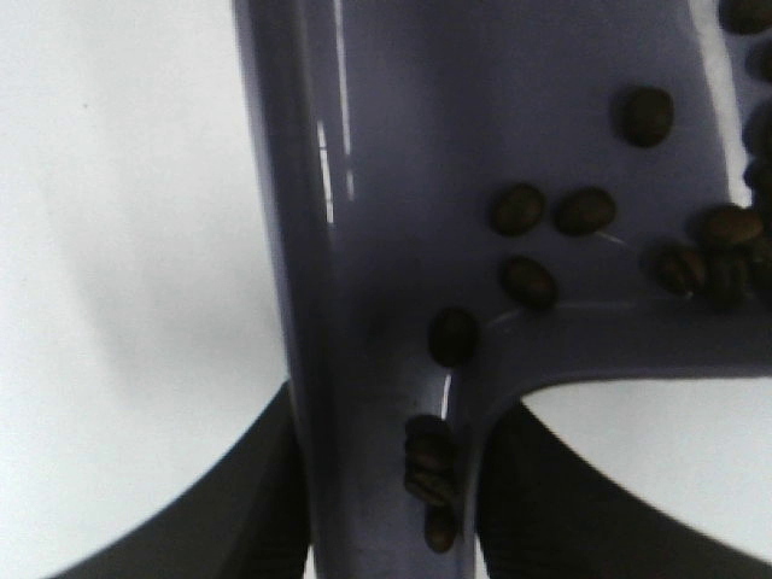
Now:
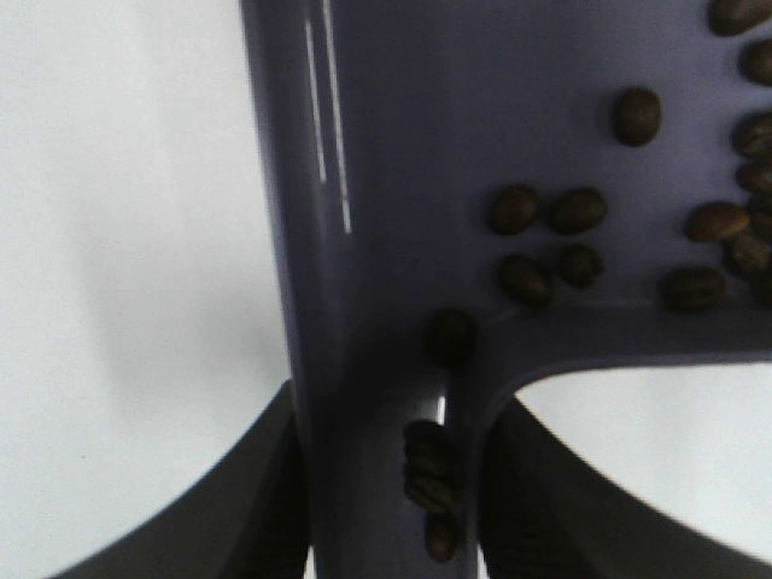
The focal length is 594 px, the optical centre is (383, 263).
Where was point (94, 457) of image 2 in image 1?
[99, 137]
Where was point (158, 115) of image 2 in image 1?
out of view
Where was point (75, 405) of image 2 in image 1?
[62, 56]
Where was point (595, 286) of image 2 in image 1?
moved
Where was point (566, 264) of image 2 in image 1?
moved
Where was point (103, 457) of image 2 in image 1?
[110, 136]
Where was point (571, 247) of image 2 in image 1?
moved
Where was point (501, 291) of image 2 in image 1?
moved
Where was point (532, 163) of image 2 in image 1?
moved
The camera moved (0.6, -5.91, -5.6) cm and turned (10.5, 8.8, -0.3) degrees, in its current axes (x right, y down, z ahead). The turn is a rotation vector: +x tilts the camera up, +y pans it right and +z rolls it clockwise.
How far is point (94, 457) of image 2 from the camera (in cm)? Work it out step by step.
Same point in image 1: (99, 137)
Lens distortion: small
Corrected for the turn = (99, 137) rotated by (-10.5, -8.8, 0.3) degrees = (-14, 240)
Parallax in y = 240 − 457 = -217 px
Pixels from centre = 240 − 263 = -23 px
Depth = (focal length × move down − pixels from centre × move ahead) / parallax = (594 × (-5.91) − (-23) × (-5.6)) / (-217) = (-3510.54 − 128.8) / (-217) = -3639.34 / (-217) = 16.8 cm
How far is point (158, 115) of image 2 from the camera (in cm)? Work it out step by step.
Same point in image 1: out of view, so can't triangulate
Estimated depth ≈ 15.4 cm
